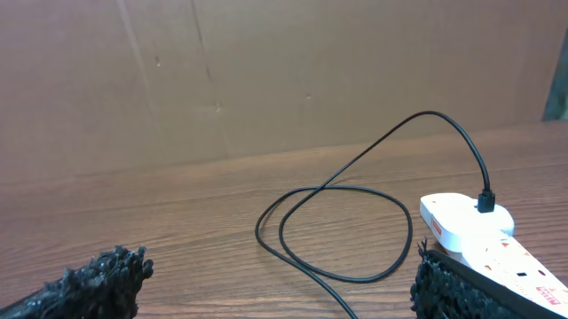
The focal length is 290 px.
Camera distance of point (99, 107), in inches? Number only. 24.2
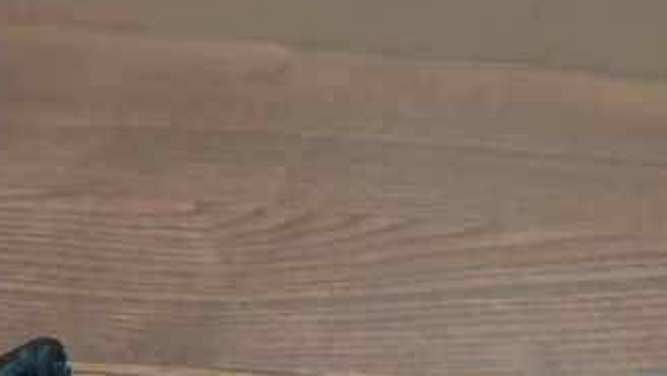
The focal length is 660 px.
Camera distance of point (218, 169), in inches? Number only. 17.3
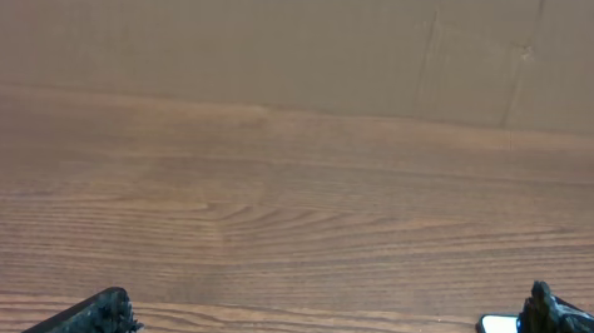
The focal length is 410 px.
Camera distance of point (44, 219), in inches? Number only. 14.8
